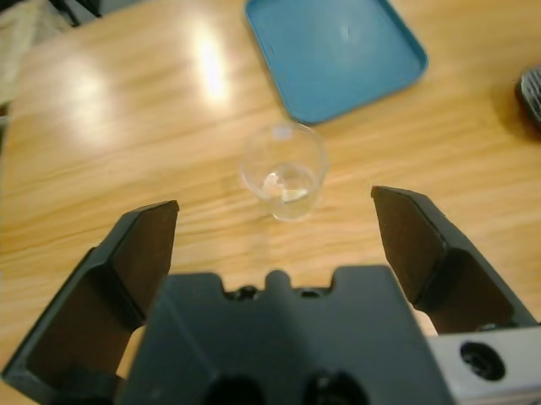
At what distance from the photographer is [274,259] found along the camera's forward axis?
27.0 cm

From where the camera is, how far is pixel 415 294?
0.283 ft

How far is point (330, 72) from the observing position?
0.31 m

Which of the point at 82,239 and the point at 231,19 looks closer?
the point at 82,239

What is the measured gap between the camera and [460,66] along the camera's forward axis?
0.29 meters

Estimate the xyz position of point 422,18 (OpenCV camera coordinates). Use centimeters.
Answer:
(18.5, -25.4, 31.0)

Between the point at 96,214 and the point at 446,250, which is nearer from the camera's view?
the point at 446,250

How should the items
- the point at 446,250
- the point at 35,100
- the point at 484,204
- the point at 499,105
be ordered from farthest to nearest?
1. the point at 35,100
2. the point at 499,105
3. the point at 484,204
4. the point at 446,250

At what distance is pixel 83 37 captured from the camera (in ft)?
1.35

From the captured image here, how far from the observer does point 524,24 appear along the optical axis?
28.4 centimetres

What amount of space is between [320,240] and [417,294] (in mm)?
181

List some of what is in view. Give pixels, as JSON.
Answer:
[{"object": "clear tumbler", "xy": [283, 171]}]

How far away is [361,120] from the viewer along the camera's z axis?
0.29m

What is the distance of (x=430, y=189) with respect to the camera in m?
0.26

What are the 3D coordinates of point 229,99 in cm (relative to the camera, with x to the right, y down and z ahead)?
(-6.1, -15.7, 32.9)

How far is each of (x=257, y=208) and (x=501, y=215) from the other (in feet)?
0.81

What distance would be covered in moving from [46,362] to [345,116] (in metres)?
0.31

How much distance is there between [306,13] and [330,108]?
0.510 feet
